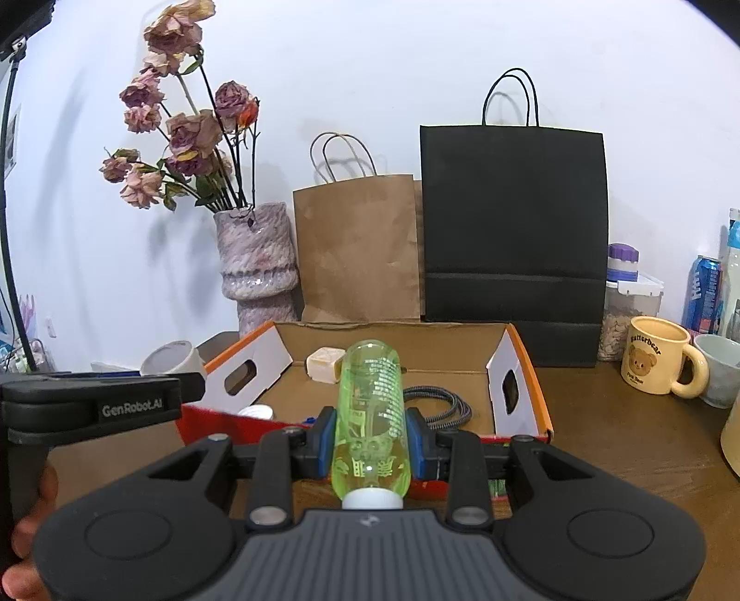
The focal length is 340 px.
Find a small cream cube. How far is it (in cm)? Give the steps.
Location: (325, 364)
Opposite edges: (320, 382), (327, 347)
Span in pixels = √((327 - 320)² + (382 - 347)²) = 36 px
Physical span ≈ 4.8 cm
Depth = focal length · physical span / span in pixels = 340 · 4.8 / 36 = 45.3 cm
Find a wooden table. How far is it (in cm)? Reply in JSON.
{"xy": [625, 439], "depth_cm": 27.0}
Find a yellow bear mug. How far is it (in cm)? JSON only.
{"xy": [657, 363], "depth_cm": 31.6}
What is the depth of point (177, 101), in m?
0.541
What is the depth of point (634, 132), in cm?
36.7
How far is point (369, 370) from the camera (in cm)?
14.6
